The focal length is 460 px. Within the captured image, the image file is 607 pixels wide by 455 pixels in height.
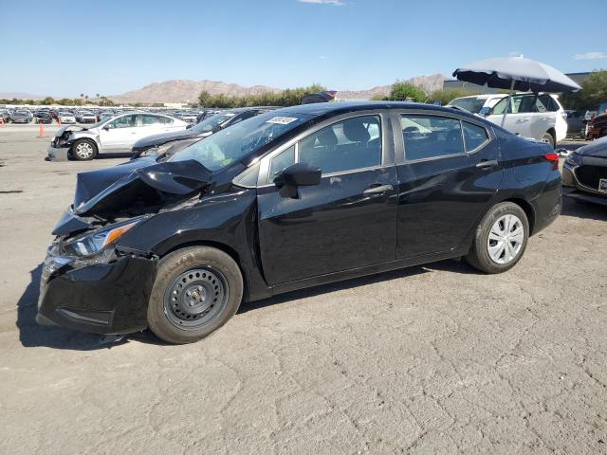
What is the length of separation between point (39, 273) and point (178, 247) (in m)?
2.36

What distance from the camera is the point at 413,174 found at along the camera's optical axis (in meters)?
3.91

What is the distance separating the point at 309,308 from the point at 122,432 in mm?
1764

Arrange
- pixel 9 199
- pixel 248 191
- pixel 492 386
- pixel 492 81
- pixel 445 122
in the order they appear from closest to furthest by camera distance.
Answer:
pixel 492 386
pixel 248 191
pixel 445 122
pixel 9 199
pixel 492 81

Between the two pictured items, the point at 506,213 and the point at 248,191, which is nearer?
the point at 248,191

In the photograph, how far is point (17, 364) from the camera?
307cm

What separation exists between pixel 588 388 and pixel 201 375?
7.71 ft

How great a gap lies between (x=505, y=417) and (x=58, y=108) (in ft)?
295

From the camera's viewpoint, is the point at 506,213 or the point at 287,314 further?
the point at 506,213

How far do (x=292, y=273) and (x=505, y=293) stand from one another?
77.5 inches

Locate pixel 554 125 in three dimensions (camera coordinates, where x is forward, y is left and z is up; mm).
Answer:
(12266, -6628, 2694)

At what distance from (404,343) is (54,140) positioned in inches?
574

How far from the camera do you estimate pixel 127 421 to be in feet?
8.27

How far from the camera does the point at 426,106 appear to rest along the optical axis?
167 inches

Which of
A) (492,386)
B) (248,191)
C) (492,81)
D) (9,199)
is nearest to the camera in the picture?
(492,386)

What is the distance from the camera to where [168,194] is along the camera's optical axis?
3.28 m

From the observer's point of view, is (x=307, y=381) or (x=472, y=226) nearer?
(x=307, y=381)

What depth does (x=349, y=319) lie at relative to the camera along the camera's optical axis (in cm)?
363

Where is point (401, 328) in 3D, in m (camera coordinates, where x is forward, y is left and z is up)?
(3.50, -0.74, -0.76)

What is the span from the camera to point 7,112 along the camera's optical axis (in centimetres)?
4988

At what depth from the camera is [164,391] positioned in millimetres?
2773

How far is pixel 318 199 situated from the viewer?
3.51 meters

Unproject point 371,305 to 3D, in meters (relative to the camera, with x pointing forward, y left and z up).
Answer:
(3.88, -0.57, -0.65)
